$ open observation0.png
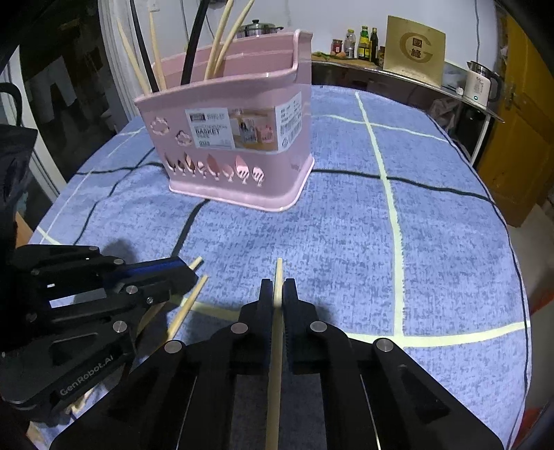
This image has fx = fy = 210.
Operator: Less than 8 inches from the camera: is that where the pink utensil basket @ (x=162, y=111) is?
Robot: yes
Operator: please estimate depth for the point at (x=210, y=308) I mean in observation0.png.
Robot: 5.1 inches
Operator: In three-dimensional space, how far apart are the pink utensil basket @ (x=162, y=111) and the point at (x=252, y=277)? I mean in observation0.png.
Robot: 5.8 inches
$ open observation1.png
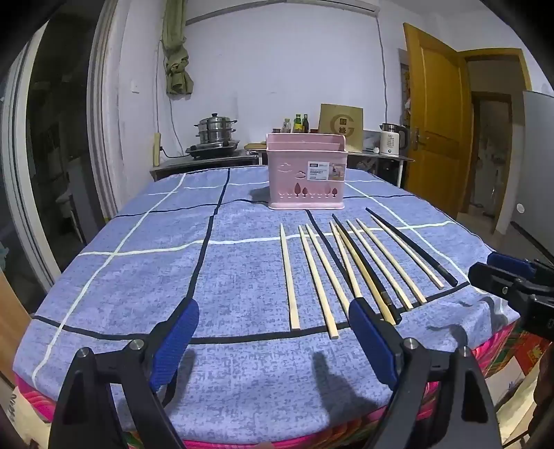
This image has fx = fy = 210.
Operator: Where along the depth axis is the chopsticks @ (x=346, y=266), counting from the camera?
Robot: 9.1 inches
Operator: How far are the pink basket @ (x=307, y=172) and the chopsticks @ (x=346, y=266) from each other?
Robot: 7.8 inches
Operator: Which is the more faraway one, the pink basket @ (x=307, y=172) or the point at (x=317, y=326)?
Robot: the pink basket @ (x=307, y=172)
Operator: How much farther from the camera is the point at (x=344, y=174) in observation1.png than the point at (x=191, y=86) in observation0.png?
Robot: 9.9 inches
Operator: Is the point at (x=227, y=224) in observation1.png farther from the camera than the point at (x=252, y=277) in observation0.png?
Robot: yes
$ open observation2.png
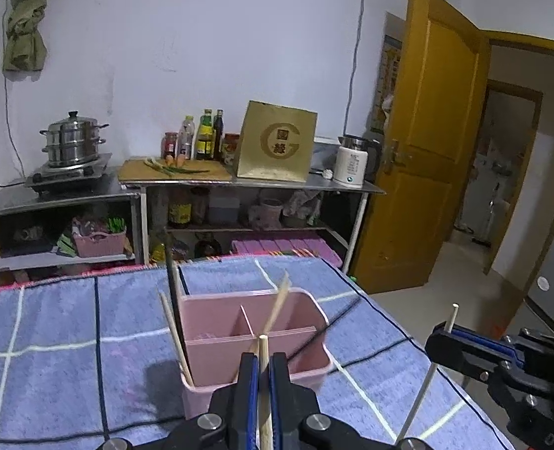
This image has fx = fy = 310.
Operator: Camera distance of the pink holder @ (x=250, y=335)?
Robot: 11.2 inches
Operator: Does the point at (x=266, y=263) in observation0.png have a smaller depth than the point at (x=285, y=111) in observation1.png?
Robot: yes
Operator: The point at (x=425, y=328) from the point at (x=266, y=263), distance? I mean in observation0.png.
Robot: 4.7 inches
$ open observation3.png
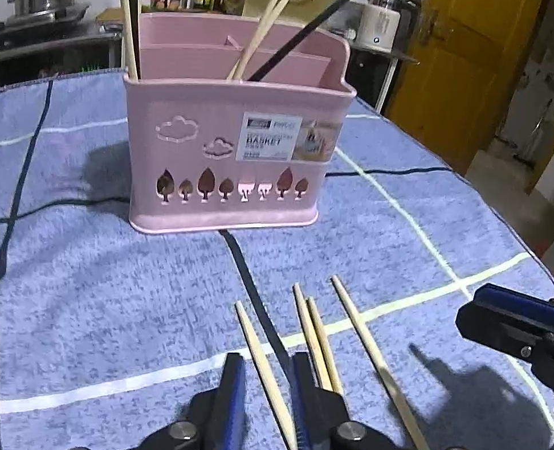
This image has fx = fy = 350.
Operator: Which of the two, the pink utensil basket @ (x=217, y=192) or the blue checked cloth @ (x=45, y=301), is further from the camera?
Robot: the pink utensil basket
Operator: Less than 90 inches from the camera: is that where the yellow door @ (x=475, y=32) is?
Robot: yes
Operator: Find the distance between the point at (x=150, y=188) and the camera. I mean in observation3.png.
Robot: 8.7 inches
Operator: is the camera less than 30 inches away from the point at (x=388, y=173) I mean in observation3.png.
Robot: yes
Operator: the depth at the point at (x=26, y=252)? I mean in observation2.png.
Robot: 38.8 inches
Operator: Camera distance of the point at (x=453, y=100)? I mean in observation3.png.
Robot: 61.6 inches
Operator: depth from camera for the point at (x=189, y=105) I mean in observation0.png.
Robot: 4.9 inches
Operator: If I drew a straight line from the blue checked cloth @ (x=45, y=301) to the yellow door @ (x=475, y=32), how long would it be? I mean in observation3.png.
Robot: 73.9 inches
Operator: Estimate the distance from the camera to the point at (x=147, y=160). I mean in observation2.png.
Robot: 48.4 inches
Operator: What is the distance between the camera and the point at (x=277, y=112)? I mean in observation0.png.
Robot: 4.6 inches
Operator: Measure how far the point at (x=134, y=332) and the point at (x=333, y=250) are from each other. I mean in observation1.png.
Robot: 9.5 inches
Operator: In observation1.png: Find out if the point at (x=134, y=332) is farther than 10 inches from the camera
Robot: no
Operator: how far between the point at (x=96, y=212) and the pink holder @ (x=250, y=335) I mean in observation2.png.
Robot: 42.1 inches
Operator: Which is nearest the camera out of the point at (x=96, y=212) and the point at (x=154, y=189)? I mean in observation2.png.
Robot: the point at (x=96, y=212)
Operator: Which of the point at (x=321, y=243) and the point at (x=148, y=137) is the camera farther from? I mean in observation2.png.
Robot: the point at (x=321, y=243)
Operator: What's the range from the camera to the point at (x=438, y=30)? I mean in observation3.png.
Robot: 49.8 inches
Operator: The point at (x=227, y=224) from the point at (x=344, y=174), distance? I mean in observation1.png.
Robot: 8.8 inches
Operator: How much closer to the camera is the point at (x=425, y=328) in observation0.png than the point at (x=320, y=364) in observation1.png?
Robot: 1.2 inches
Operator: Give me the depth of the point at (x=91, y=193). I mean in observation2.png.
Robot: 39.0 inches
